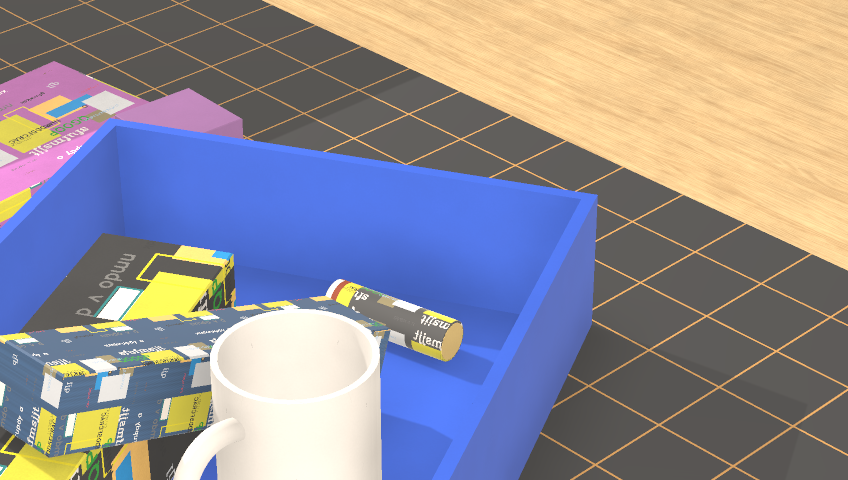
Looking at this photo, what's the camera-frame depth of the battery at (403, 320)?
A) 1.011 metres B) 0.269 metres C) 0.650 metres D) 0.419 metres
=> A
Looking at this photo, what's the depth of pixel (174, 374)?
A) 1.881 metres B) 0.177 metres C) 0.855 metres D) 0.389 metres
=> C
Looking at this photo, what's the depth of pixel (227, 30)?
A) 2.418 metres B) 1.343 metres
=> B
